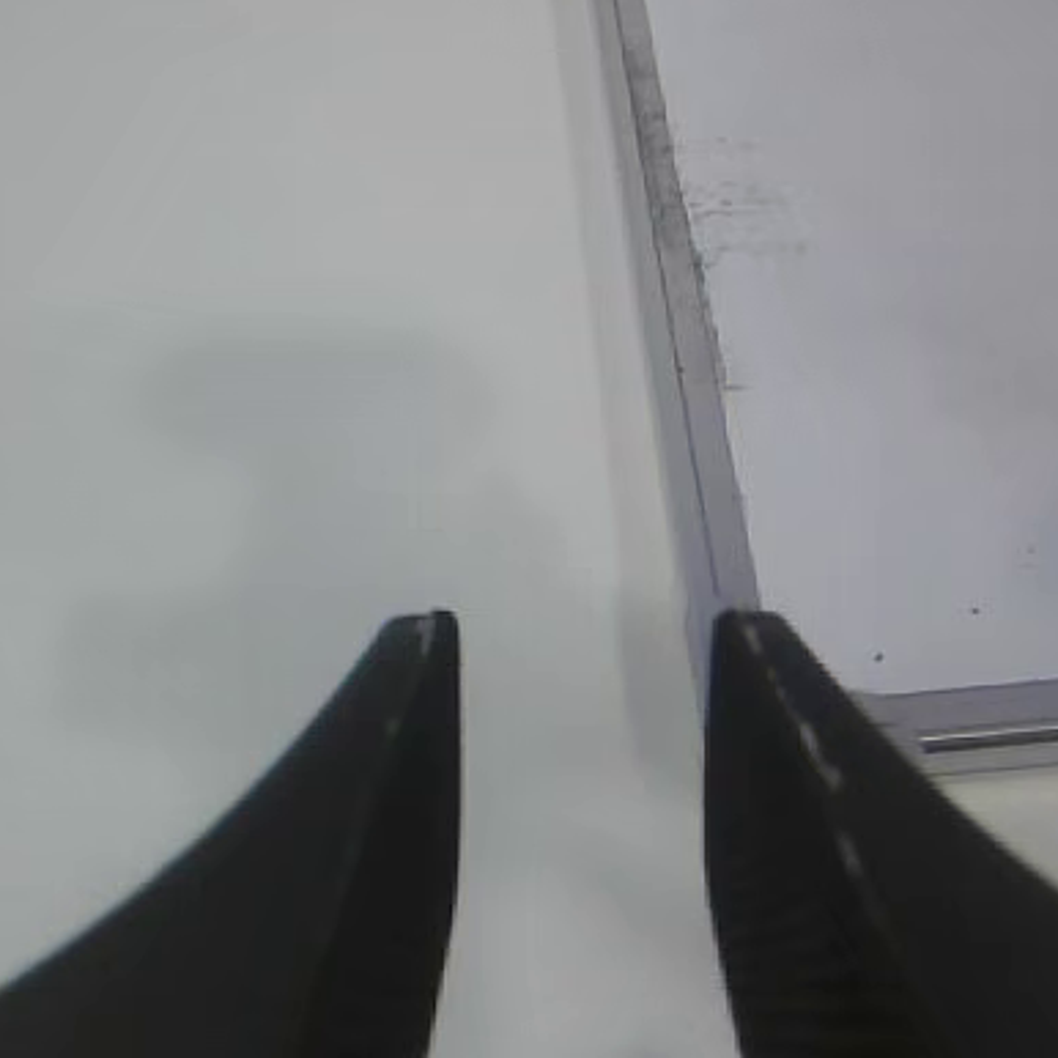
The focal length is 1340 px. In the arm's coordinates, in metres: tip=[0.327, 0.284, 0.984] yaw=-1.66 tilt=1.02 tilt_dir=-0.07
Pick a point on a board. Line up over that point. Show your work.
Board: at (996, 431)
Going straight down, the gripper lands: below the picture
Error right in the picture ≈ 0.109 m
Error up in the picture ≈ 0.160 m
Picture right, in the arm's axes = (cos(yaw), sin(yaw)) = (cos(-1.66), sin(-1.66)) = (-0.089, -0.996)
Picture up, in the arm's axes = (-sin(yaw), cos(yaw)) = (0.996, -0.089)
Move = error right · picture right + error up · picture up = 0.109 · (-0.089, -0.996) + 0.160 · (0.996, -0.089) = (0.150, -0.123) m
Target = tip + move = (0.327, 0.284) + (0.150, -0.123) = (0.477, 0.161) m
Distance to move = √(0.150² + (-0.123)²) = 0.194 m
Lined up before the move (within 0.02 m)? 0.194 ≥ 0.02, so no
